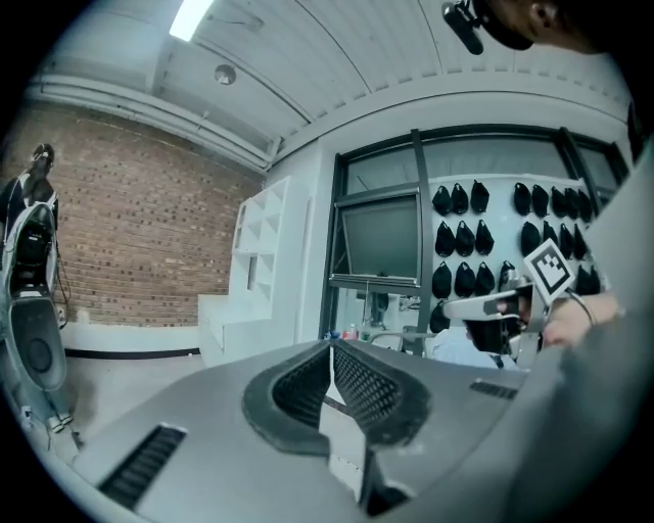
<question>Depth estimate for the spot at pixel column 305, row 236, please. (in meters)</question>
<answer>Roughly 1.381 m</answer>
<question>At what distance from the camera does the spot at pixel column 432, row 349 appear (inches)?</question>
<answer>Roughly 22.1 in</answer>
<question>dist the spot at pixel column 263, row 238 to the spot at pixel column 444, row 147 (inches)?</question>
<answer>Roughly 78.2 in</answer>
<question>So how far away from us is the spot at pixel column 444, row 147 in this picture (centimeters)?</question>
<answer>Roughly 112.3 cm</answer>
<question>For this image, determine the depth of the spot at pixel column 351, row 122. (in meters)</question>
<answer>Roughly 1.266 m</answer>
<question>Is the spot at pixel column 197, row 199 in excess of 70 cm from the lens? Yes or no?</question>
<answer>Yes</answer>
